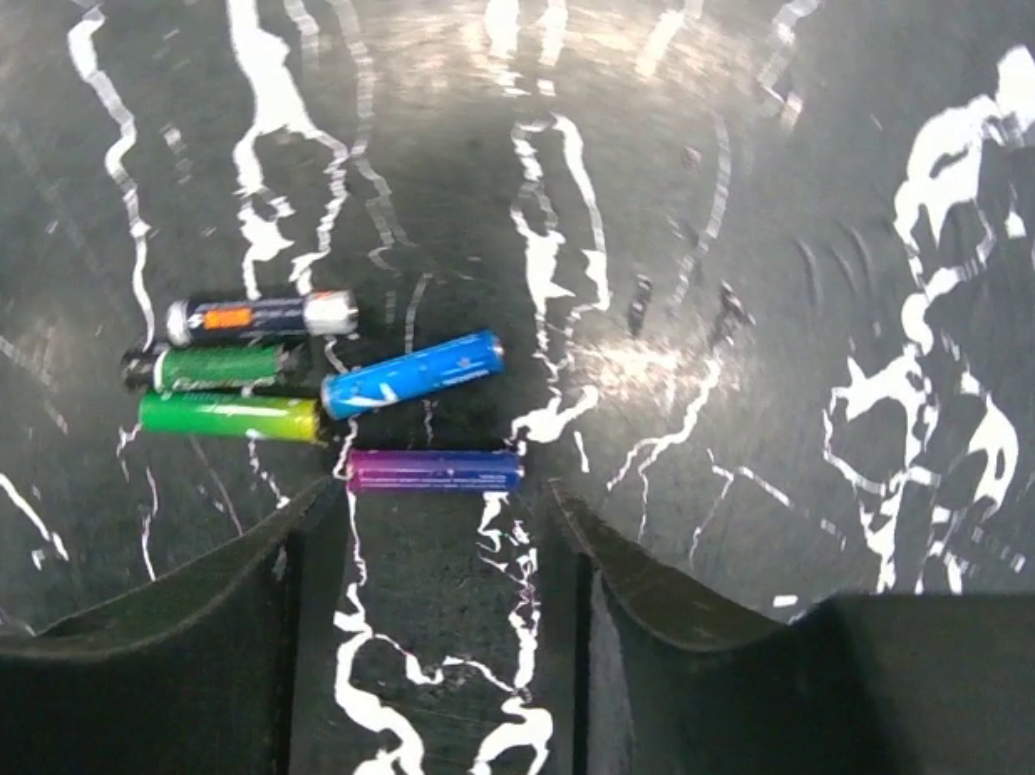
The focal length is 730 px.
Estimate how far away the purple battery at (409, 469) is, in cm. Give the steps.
Real size: about 4.2 cm
Opposite edges: (349, 469), (519, 471)
Apparent size = sqrt((519 - 349)^2 + (471 - 469)^2) = 170 px
Depth = focal length * real size / apparent size = 730 * 4.2 / 170 = 18.0 cm
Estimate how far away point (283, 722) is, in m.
0.104
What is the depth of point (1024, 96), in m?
0.157
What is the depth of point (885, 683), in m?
0.034
